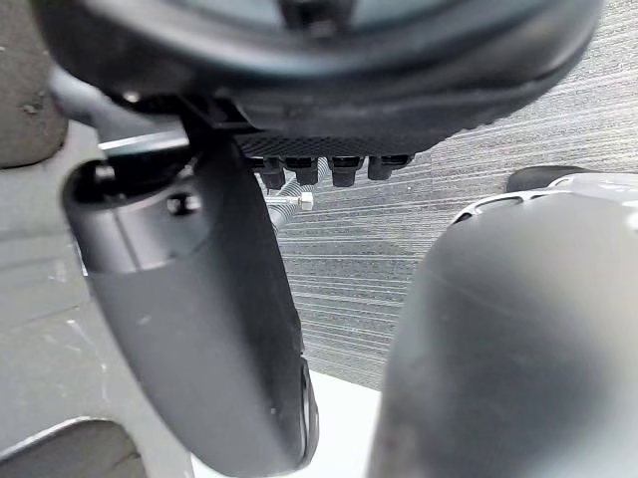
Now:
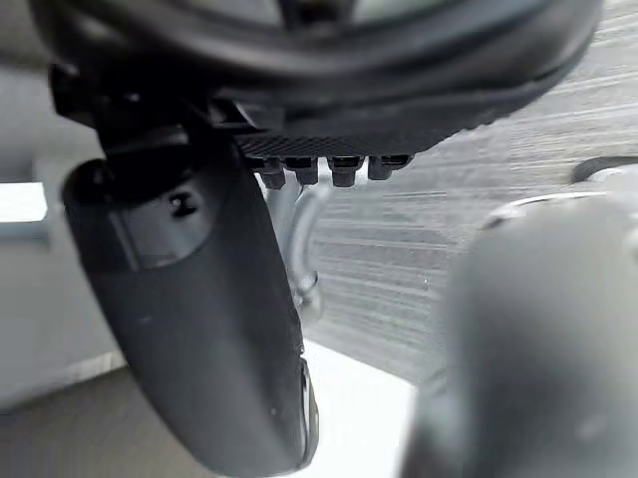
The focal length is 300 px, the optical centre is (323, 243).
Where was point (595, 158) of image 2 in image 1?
[525, 168]
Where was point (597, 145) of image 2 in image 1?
[525, 156]
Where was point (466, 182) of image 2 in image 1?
[415, 195]
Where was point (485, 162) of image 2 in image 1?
[430, 176]
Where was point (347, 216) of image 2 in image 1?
[309, 233]
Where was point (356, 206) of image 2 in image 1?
[317, 223]
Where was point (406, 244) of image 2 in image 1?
[367, 257]
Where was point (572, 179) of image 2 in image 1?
[507, 188]
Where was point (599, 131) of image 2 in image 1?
[526, 143]
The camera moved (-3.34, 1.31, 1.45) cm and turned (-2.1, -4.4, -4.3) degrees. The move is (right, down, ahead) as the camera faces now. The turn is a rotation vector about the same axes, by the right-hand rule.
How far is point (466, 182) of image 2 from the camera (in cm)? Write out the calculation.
Match in image 1: (415, 195)
Lens distortion: small
Without the rotation = (415, 195) rotated by (2.1, 4.4, 4.3) degrees = (445, 190)
Disparity in x = 445 - 466 = -21 px
Pixels from centre = 445 - 323 = 122 px
Depth = (focal length * move right - pixels from centre * move ahead) / disparity = (300 * (-3.34) - 122 * 1.45) / (-21) = (-1002 - 176.9) / (-21) = -1178.9 / (-21) = 56.1 cm
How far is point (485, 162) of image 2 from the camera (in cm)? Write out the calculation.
Match in image 1: (430, 176)
Lens distortion: small
Without the rotation = (430, 176) rotated by (2.1, 4.4, 4.3) degrees = (463, 171)
Disparity in x = 463 - 485 = -22 px
Pixels from centre = 463 - 323 = 140 px
Depth = (focal length * move right - pixels from centre * move ahead) / disparity = (300 * (-3.34) - 140 * 1.45) / (-22) = (-1002 - 203) / (-22) = -1205 / (-22) = 54.8 cm
